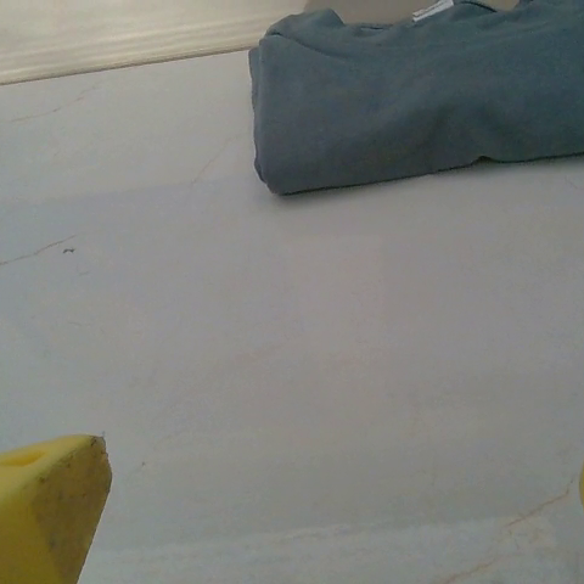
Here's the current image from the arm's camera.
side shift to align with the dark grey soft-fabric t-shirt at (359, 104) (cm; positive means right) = +0.9
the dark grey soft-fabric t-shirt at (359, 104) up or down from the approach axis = up
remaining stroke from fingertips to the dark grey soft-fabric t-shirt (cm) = 20.5
